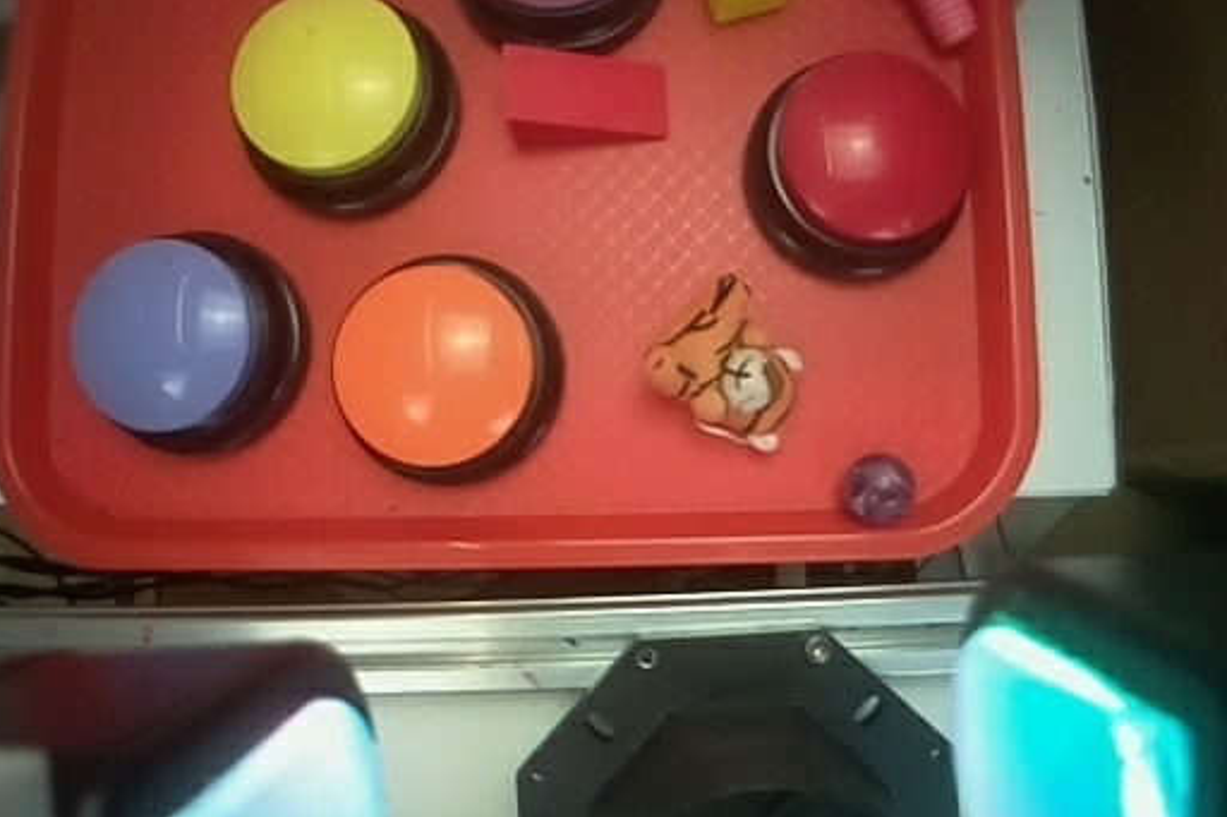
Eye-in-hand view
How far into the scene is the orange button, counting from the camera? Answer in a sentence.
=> Along the camera's viewing axis, the orange button is 28.1 centimeters out.
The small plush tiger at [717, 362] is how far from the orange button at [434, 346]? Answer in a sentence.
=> The 3D distance between the orange button at [434, 346] and the small plush tiger at [717, 362] comes to 10.1 centimeters.
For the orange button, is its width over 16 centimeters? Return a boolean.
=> False
